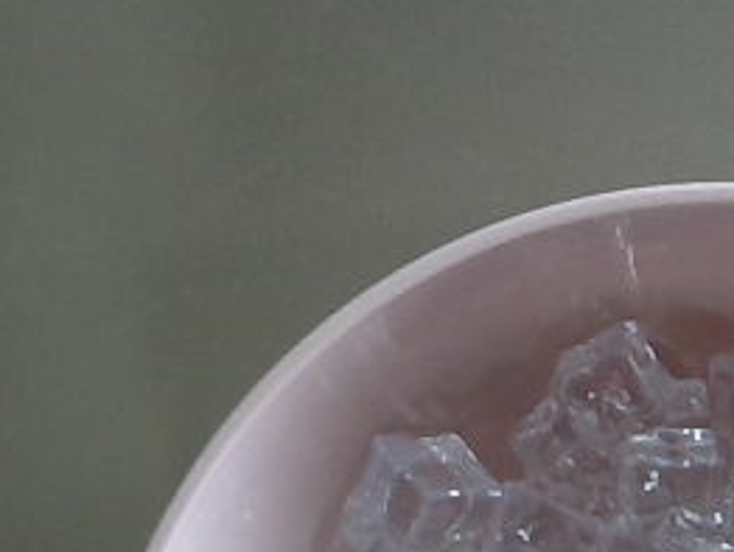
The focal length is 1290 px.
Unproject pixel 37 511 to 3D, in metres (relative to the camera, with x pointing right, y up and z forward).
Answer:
(-0.081, -0.058, 0.324)

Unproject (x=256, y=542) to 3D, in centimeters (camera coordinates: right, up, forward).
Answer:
(-2.0, -4.9, 24.0)

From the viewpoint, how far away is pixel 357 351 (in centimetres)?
22.2

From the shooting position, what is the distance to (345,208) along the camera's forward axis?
316 mm

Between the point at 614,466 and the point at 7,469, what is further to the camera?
the point at 7,469

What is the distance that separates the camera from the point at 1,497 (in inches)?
12.82

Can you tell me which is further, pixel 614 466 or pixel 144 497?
pixel 144 497

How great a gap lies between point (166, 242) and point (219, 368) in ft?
0.11

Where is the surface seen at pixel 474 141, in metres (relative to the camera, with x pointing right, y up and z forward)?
(0.026, 0.033, 0.312)

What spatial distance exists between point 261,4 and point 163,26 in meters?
0.03

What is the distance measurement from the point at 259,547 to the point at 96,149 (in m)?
0.13

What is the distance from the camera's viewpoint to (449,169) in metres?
0.31

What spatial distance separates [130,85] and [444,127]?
8.0 centimetres

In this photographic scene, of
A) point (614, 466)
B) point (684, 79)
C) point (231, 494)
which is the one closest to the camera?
point (231, 494)

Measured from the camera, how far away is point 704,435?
0.26m

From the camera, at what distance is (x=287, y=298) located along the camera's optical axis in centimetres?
31.7

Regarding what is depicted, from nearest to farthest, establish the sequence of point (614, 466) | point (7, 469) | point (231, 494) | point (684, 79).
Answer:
point (231, 494) < point (614, 466) < point (684, 79) < point (7, 469)

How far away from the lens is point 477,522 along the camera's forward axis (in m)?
0.27

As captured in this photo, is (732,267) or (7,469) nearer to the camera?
(732,267)

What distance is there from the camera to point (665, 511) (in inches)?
10.15

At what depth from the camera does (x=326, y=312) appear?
315 millimetres

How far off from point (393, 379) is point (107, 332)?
4.29 inches

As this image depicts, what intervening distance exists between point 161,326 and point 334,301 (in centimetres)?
4.4
